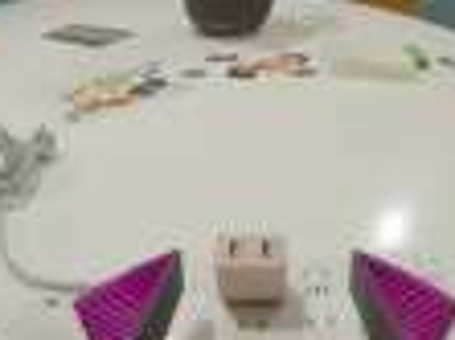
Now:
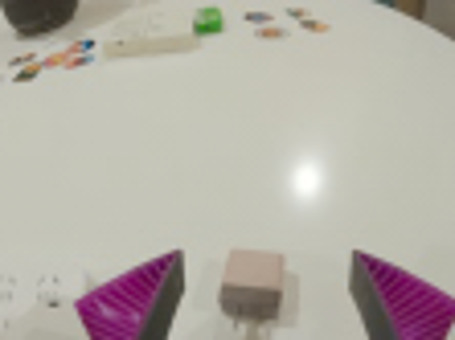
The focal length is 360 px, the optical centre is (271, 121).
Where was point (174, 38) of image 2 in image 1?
[399, 68]
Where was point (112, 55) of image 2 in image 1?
[340, 72]
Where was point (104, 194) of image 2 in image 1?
[410, 193]
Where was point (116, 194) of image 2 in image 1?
[421, 193]
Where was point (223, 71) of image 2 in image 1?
[451, 104]
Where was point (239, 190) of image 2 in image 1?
out of view
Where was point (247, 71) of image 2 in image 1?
out of view
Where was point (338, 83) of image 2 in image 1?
out of view
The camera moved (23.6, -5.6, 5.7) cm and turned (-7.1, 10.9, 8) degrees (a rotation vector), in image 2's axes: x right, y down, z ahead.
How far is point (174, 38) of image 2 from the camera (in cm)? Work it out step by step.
Same point in image 1: (399, 68)
Lens distortion: too large to triangulate
Depth by eye ≈ 52.8 cm
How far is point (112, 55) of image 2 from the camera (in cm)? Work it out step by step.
Same point in image 1: (340, 72)
Lens distortion: too large to triangulate
Depth by eye ≈ 52.2 cm
